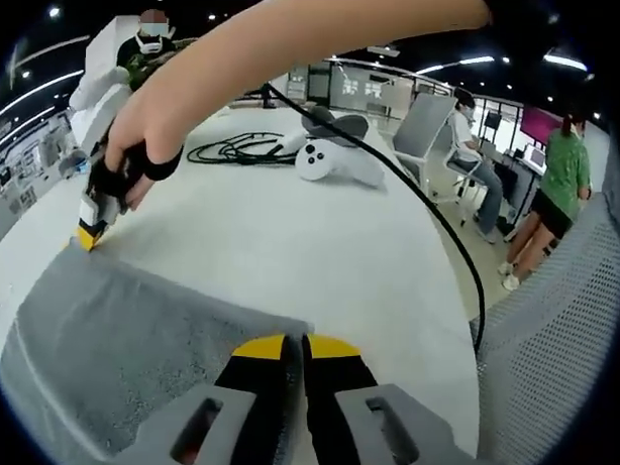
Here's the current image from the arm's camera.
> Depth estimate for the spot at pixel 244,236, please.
The spot at pixel 244,236 has a depth from the camera of 19.8 cm.
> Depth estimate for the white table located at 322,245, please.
The white table located at 322,245 has a depth from the camera of 19.6 cm.
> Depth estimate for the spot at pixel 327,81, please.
The spot at pixel 327,81 has a depth from the camera of 478.1 cm.
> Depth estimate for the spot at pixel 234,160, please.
The spot at pixel 234,160 has a depth from the camera of 35.1 cm.
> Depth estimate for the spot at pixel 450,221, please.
The spot at pixel 450,221 has a depth from the camera of 190.3 cm.
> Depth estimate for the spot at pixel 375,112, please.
The spot at pixel 375,112 has a depth from the camera of 502.7 cm.
